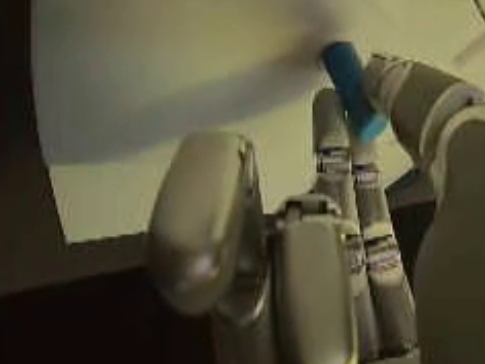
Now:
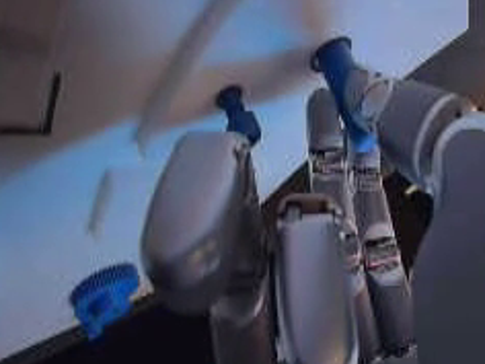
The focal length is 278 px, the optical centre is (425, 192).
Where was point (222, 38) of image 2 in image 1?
out of view
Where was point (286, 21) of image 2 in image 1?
out of view
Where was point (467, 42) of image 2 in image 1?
out of view
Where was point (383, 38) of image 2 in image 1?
out of view
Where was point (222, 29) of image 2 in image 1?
out of view
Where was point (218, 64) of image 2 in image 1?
out of view
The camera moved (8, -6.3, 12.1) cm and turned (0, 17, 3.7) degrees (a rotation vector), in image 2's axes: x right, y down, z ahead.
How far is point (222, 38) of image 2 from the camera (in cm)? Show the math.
Same point in image 1: out of view, so can't triangulate
Depth by eye ≈ 7.4 cm
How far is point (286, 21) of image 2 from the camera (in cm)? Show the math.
Same point in image 1: out of view, so can't triangulate
Depth by eye ≈ 9.2 cm
